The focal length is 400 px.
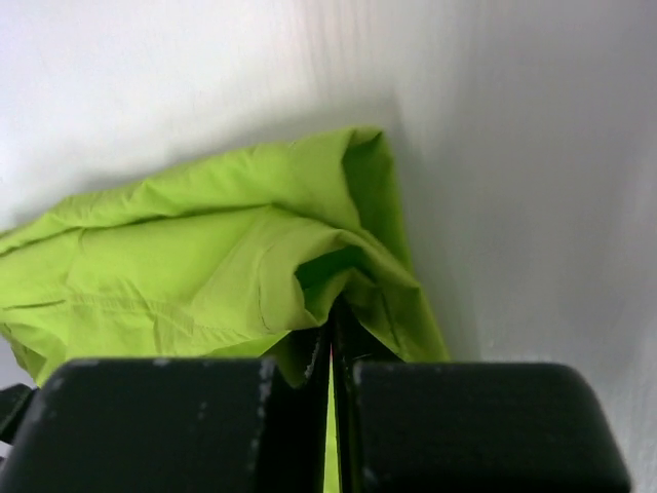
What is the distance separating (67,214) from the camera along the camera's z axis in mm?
250

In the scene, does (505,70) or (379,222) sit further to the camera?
(379,222)

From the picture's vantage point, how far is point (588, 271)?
0.109 m

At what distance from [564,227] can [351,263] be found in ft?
0.225

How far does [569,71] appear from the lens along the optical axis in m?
0.094

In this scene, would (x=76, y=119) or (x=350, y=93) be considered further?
(x=76, y=119)

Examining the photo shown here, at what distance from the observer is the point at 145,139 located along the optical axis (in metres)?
0.211

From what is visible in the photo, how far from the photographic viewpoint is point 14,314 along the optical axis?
30.8 cm

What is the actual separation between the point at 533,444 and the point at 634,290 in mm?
96

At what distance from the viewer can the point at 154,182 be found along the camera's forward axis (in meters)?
0.193

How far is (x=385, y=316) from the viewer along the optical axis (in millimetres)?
150

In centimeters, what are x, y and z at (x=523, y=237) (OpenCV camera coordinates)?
(5.6, -0.2, 11.7)

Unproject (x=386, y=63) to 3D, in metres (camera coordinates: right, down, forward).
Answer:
(0.015, -0.055, 0.119)

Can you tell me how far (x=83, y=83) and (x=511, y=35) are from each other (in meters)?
0.232

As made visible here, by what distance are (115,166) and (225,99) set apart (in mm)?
120

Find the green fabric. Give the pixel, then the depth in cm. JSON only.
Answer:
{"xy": [225, 257], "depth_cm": 18.5}

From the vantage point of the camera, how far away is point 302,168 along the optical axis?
14.3cm

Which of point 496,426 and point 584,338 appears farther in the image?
point 584,338
